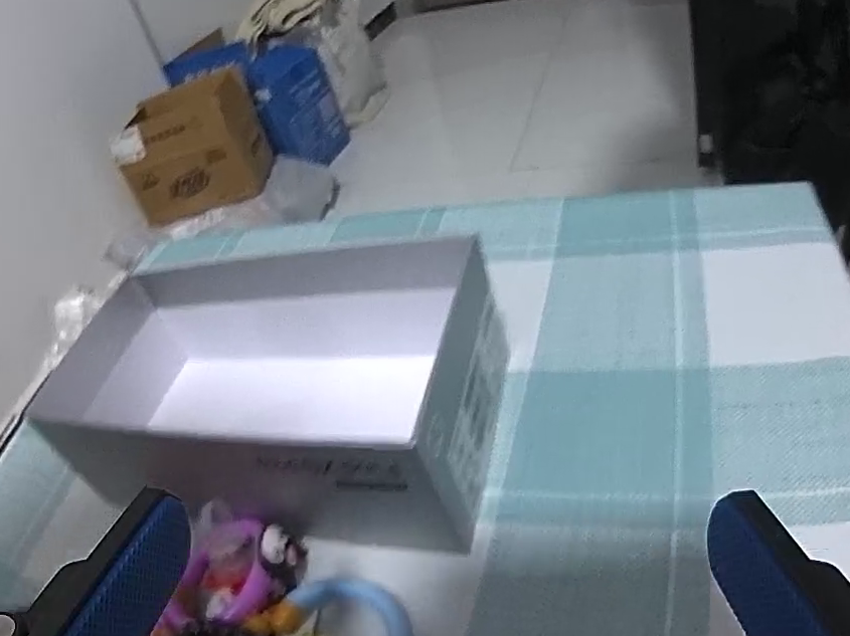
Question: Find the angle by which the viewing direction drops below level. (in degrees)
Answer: approx. 39°

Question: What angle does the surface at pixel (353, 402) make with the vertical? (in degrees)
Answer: approx. 89°

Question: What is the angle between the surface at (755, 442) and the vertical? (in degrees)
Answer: approx. 90°

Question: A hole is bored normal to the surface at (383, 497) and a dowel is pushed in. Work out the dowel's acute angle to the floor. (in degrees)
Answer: approx. 0°

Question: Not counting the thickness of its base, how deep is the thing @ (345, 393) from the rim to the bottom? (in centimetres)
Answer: approx. 6.0 cm

